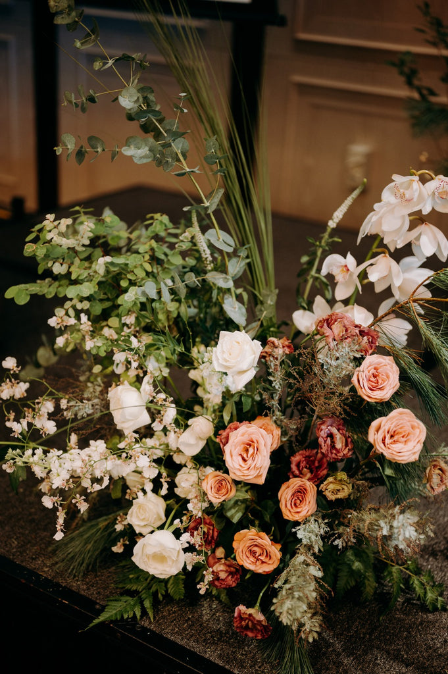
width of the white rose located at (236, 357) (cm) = 5.8
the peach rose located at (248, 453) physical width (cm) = 6.1
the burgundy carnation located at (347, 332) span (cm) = 6.9
